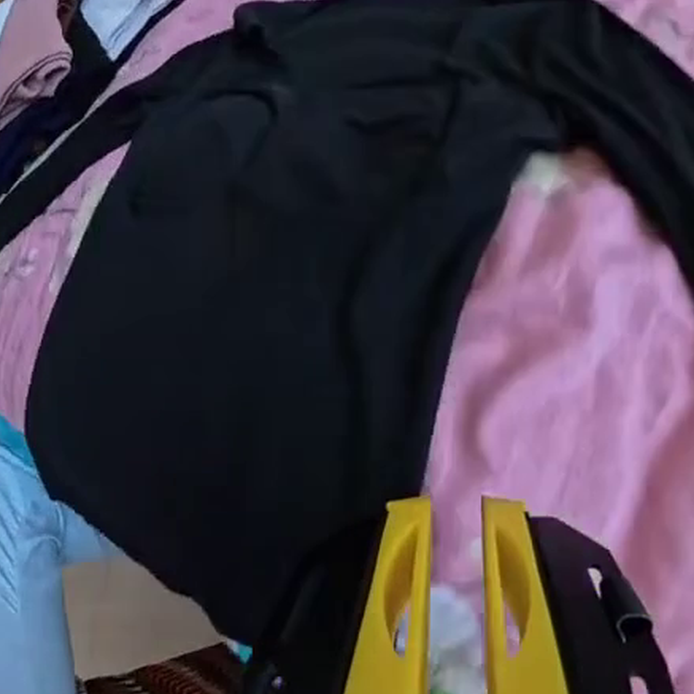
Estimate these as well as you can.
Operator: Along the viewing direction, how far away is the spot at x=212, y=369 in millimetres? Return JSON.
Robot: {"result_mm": 427}
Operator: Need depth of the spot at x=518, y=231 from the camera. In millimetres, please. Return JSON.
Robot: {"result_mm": 340}
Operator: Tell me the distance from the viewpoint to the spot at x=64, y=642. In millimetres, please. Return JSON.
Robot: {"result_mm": 516}
